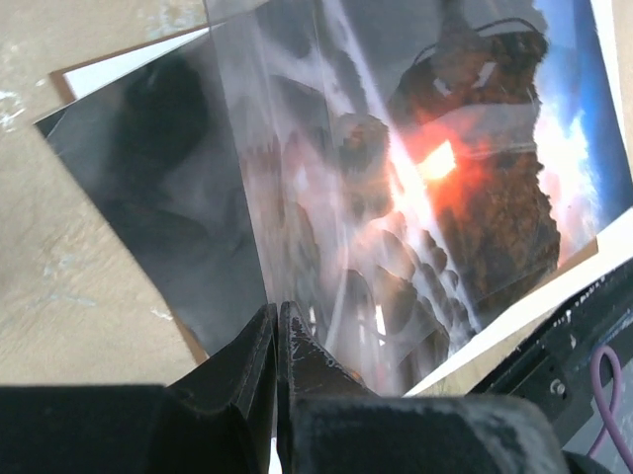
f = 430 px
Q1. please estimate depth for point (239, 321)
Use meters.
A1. 0.28 m

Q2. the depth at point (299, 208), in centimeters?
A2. 28 cm

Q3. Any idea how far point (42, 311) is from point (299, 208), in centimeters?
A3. 16 cm

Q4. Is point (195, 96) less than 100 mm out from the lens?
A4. no

